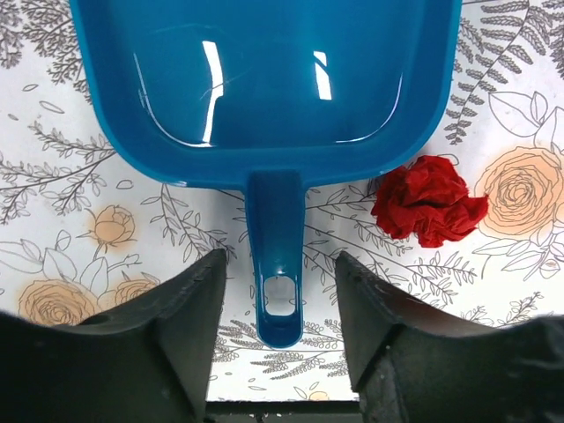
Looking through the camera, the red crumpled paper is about 12.2 centimetres away.
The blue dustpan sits 12.8 centimetres from the camera.
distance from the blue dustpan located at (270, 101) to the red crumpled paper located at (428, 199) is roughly 6.7 centimetres
